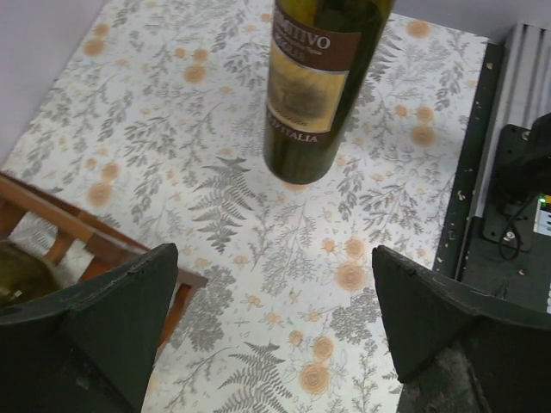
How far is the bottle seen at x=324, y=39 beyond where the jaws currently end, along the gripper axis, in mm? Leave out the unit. 124
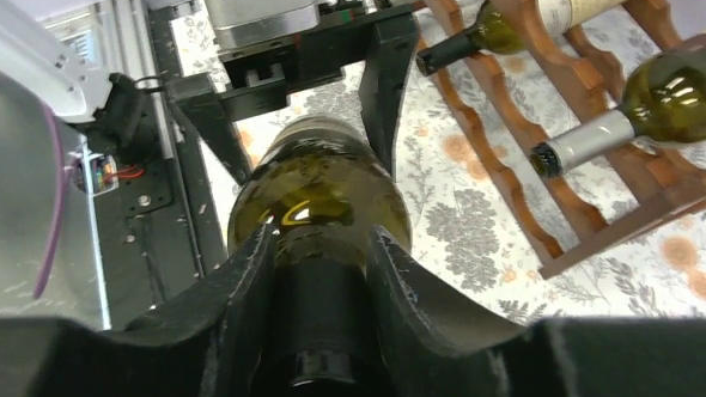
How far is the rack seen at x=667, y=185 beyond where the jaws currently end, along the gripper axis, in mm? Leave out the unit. 122
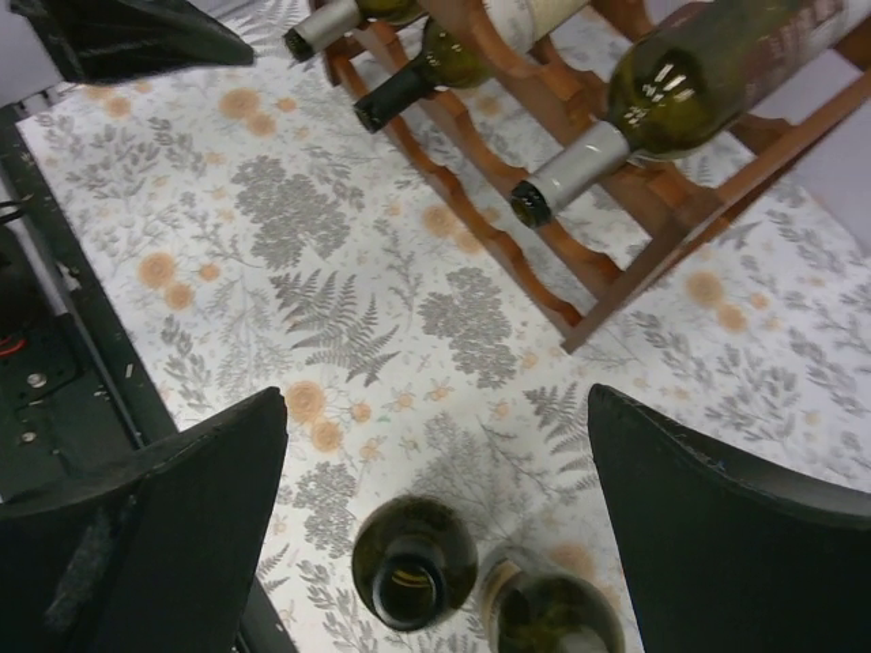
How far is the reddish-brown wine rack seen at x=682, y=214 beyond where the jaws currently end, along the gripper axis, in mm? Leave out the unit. 150
